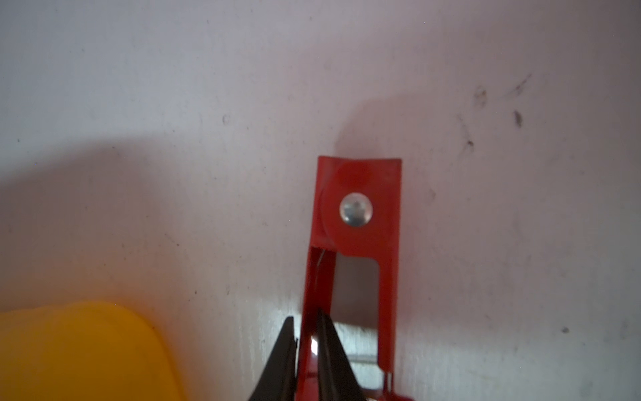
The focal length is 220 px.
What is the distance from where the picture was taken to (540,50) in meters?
0.075

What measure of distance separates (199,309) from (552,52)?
0.563 ft

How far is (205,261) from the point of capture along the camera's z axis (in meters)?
0.109

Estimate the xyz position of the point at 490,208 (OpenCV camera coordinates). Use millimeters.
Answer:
(65, 3, 82)

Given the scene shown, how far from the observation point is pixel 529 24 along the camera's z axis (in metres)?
0.075

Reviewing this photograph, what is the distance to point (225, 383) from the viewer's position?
115 millimetres

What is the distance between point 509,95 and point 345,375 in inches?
3.94

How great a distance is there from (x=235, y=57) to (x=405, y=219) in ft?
0.312

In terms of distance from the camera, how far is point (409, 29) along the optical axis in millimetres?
82

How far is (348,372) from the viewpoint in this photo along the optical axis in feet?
0.209

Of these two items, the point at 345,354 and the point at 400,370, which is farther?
the point at 400,370

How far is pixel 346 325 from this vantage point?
0.318 ft

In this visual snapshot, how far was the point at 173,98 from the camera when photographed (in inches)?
4.09

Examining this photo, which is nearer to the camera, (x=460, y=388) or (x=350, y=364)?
(x=350, y=364)

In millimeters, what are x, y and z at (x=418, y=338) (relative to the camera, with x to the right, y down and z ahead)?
(43, 53, 92)

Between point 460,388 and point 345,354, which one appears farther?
point 460,388

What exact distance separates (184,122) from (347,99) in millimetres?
74

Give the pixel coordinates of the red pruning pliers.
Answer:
(358, 223)
